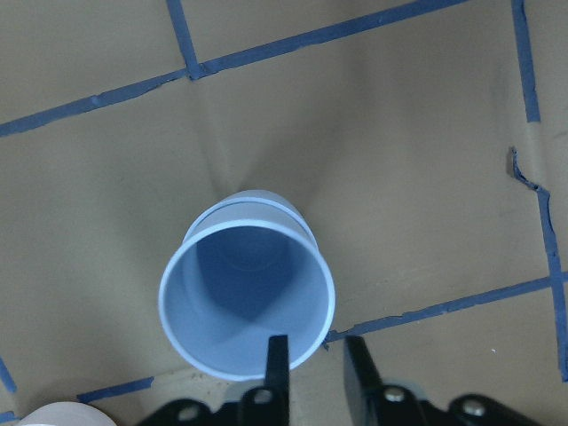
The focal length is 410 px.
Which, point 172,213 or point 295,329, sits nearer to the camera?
point 295,329

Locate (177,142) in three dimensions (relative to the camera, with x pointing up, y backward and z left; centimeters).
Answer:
(5.2, -31.6, 8.6)

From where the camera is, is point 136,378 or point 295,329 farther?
point 136,378

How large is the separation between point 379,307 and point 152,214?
20.3cm

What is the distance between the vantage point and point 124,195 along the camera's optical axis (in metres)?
0.325

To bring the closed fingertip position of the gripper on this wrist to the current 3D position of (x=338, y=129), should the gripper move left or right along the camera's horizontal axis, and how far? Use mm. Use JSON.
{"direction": "right", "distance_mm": 27}

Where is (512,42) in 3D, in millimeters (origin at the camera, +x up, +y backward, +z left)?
(124, -302, -165)

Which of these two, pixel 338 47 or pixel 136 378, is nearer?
pixel 338 47

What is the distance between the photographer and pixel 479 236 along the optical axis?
0.334 meters

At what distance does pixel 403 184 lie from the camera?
324 millimetres

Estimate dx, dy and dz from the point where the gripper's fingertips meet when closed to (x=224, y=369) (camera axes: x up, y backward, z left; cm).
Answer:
(-1.8, -4.2, 4.2)

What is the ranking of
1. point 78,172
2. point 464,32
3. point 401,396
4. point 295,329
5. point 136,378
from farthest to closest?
point 136,378 → point 78,172 → point 464,32 → point 295,329 → point 401,396

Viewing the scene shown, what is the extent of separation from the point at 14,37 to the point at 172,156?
0.141 metres

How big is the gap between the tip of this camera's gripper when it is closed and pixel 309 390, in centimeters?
22.8

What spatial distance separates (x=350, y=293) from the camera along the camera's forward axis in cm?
34.4

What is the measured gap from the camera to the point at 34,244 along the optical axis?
0.333m

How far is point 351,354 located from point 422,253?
8.47 inches

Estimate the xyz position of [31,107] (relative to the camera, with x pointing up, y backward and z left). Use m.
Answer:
(0.078, -0.309, 0.195)

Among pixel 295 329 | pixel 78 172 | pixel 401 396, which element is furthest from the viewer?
pixel 78 172

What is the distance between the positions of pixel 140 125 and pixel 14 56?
10.3cm

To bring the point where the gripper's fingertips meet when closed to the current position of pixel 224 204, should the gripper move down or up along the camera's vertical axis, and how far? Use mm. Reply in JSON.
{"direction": "up", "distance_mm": 63}

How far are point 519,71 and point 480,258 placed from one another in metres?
0.148

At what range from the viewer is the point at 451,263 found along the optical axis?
339 millimetres

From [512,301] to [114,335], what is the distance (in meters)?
0.340

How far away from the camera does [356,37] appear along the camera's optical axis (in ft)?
0.984

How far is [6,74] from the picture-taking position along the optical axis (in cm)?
30.4

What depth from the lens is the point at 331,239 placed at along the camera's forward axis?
0.334 meters
